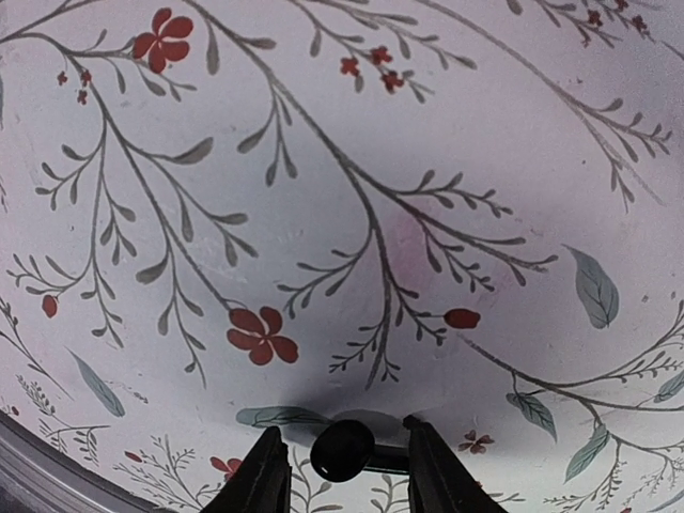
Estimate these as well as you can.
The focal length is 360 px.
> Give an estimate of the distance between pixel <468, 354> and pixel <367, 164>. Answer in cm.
5.1 cm.
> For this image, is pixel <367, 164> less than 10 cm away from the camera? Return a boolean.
True
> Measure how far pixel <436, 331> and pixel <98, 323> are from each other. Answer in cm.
9.6 cm.
